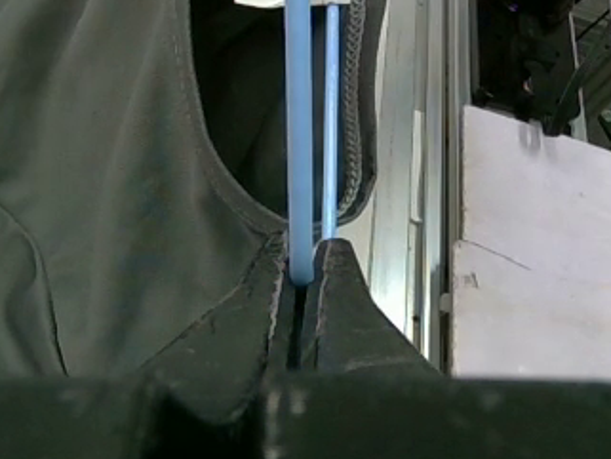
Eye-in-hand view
Find the depth of the spot at pixel (360,423). Answer: 35 millimeters
Find the depth of the spot at pixel (522,301). Answer: 384 millimeters
Find the depth of the spot at pixel (509,48). Answer: 459 millimeters
Find the depth of the spot at pixel (539,425). Answer: 34 millimeters
Find the depth of the spot at pixel (78,330). Answer: 300 millimeters
